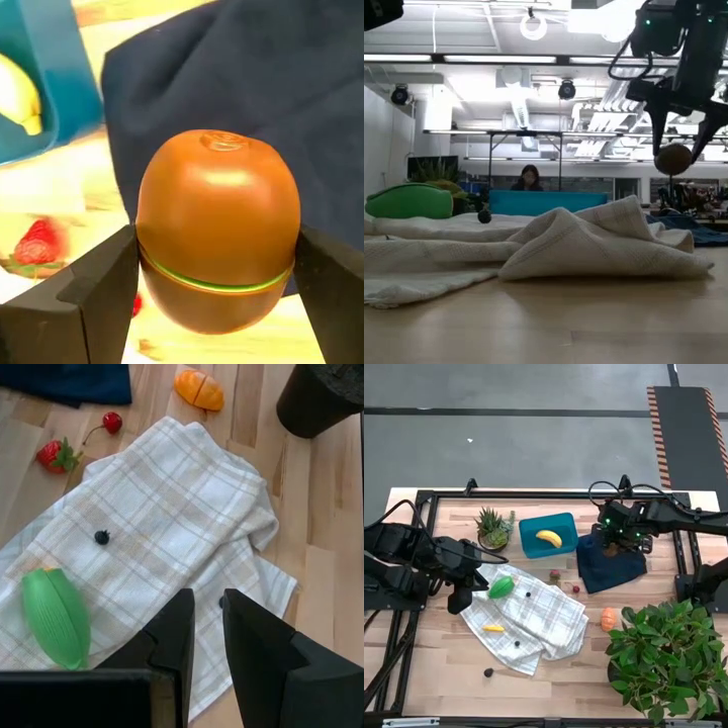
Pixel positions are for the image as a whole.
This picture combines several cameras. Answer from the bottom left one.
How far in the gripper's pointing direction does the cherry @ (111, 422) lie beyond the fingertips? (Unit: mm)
319 mm
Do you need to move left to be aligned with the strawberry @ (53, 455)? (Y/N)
Y
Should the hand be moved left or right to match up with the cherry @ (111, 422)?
left
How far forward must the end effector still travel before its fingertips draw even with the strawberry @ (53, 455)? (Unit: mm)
260 mm
